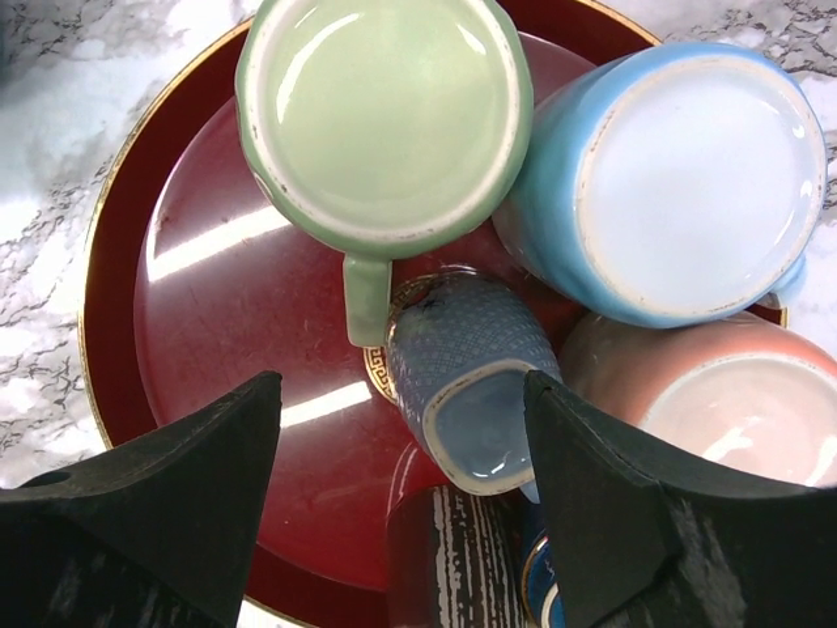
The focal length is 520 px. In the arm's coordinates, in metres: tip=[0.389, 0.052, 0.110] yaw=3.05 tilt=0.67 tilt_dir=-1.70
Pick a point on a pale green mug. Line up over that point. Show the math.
Pale green mug: pixel (385, 110)
Where the gripper would land: (402, 354)
Offset right in the picture: about -0.002 m
Offset up in the picture: about 0.075 m
Picture right, in the arm's axes = (cos(yaw), sin(yaw)) = (cos(3.05), sin(3.05)) = (-0.996, 0.091)
Picture up, in the arm's axes = (-sin(yaw), cos(yaw)) = (-0.091, -0.996)
Move = offset right * picture right + offset up * picture up = -0.002 * (-0.996, 0.091) + 0.075 * (-0.091, -0.996) = (-0.005, -0.075) m
Goal = tip + move = (0.389, 0.052) + (-0.005, -0.075) = (0.384, -0.023) m
Distance to move = sqrt((-0.005)^2 + (-0.075)^2) = 0.075 m
Lined up before moving (within 0.02 m)? 0.075 >= 0.02, so no
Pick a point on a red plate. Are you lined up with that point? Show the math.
Red plate: pixel (228, 295)
Where the gripper would land: (402, 354)
Offset right in the picture: about -0.079 m
Offset up in the picture: about 0.013 m
Picture right, in the arm's axes = (cos(yaw), sin(yaw)) = (cos(3.05), sin(3.05)) = (-0.996, 0.091)
Picture up, in the arm's axes = (-sin(yaw), cos(yaw)) = (-0.091, -0.996)
Move = offset right * picture right + offset up * picture up = -0.079 * (-0.996, 0.091) + 0.013 * (-0.091, -0.996) = (0.078, -0.020) m
Goal = tip + move = (0.389, 0.052) + (0.078, -0.020) = (0.467, 0.032) m
Distance to move = sqrt(0.078^2 + (-0.020)^2) = 0.081 m
Lined up (within 0.02 m)? 0.081 >= 0.02, so no
